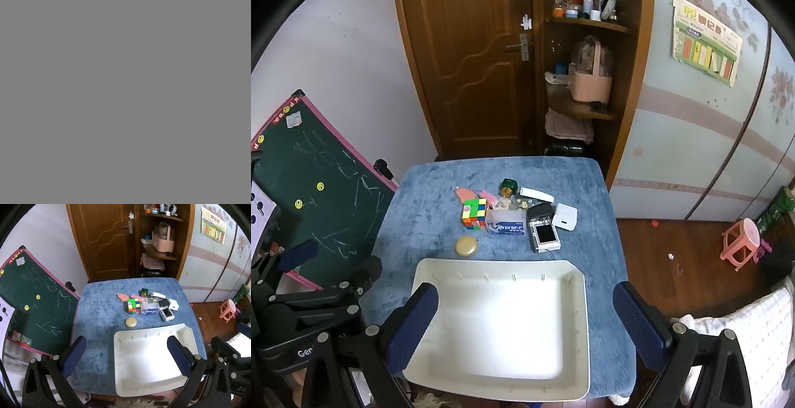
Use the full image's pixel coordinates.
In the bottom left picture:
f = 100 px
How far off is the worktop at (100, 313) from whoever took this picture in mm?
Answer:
489 mm
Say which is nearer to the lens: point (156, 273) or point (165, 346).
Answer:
point (165, 346)
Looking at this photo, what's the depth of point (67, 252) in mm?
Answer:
875 mm
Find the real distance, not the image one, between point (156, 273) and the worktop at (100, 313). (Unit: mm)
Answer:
915 mm
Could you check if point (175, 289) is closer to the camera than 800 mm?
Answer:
yes
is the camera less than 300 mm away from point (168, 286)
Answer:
no
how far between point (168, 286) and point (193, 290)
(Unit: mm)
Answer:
776 mm
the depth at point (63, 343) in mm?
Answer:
484 mm
